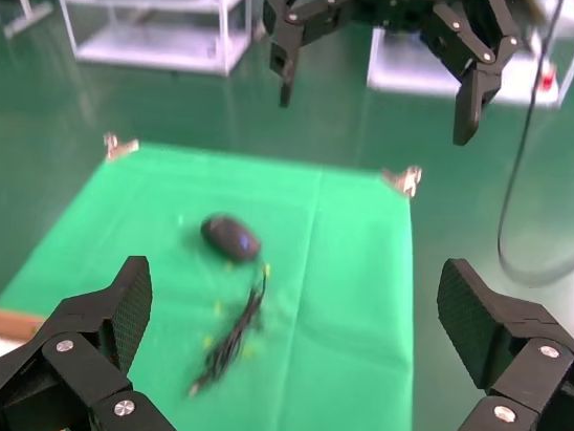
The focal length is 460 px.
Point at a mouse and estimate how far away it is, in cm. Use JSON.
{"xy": [229, 238], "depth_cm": 64.5}
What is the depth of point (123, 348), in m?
0.13
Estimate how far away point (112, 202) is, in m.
0.73
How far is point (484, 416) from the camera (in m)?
0.08
